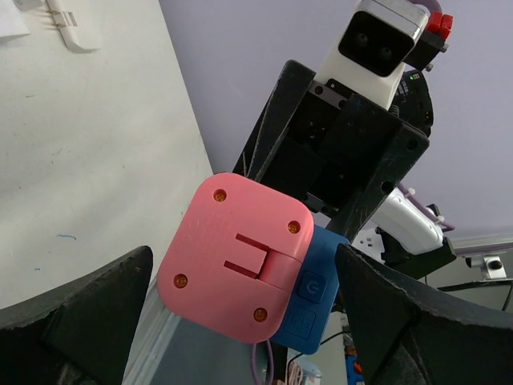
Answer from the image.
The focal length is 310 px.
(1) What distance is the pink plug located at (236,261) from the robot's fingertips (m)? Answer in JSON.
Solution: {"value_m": 0.016}
